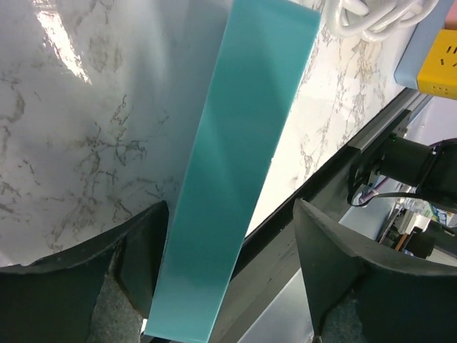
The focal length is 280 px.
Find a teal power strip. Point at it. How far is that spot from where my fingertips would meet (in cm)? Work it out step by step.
Where the fingertips would meet: at (229, 207), depth ≈ 14.9 cm
Teal power strip: at (247, 128), depth ≈ 10.6 cm
Forward = object depth − fingertip depth = 10.6 − 14.9 = -4.3 cm
Right of the fingertips ≈ 0.7 cm
Down from the fingertips ≈ -3.5 cm
Straight-line distance = √(forward² + right² + down²) = √((-4.3)² + 0.7² + (-3.5)²) = 5.6 cm
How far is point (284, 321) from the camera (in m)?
0.434
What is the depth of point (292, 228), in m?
0.304
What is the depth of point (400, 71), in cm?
34.7
